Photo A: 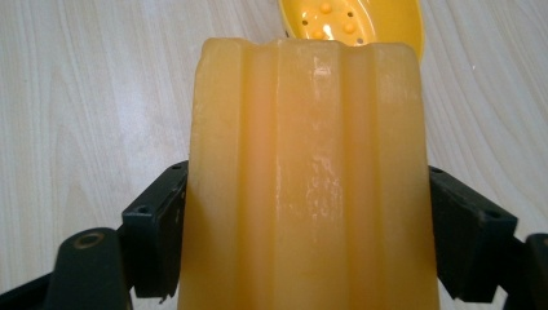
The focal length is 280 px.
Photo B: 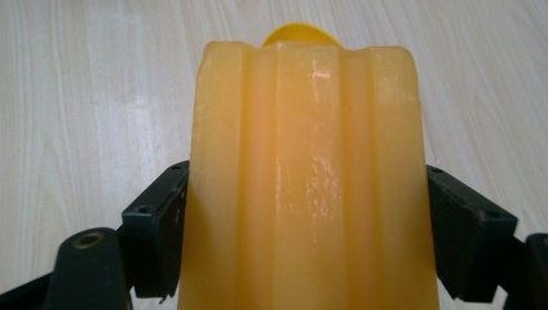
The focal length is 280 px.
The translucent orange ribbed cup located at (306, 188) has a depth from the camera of 0.076m.
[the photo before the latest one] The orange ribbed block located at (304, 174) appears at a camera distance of 0.076m.
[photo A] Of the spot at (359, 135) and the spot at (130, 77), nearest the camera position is the spot at (359, 135).
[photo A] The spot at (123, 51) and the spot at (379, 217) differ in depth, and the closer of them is the spot at (379, 217).
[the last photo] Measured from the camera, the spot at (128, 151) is 0.222m away.
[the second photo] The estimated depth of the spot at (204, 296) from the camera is 0.073m.
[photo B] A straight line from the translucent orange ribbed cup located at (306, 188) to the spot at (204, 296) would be 0.039m long.
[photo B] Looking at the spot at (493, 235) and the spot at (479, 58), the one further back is the spot at (479, 58).
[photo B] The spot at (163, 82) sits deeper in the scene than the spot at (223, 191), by 0.159m.
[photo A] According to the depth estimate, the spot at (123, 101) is 0.203m from the camera.
